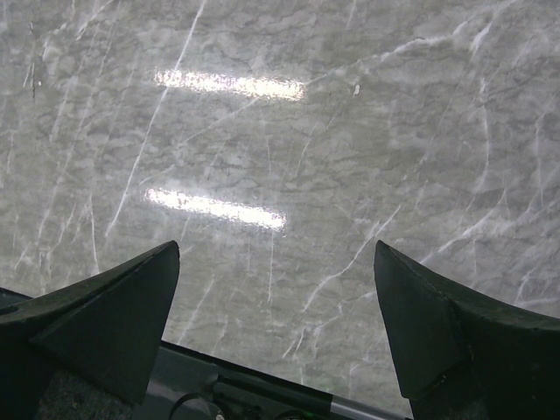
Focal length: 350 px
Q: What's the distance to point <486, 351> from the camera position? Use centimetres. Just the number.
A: 6.4
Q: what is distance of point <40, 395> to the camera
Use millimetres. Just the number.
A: 69
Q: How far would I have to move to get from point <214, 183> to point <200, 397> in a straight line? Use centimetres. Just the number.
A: 23.4
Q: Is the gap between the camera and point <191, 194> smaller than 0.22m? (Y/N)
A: N
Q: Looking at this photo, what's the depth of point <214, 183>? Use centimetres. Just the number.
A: 32.4
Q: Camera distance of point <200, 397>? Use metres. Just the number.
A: 0.369
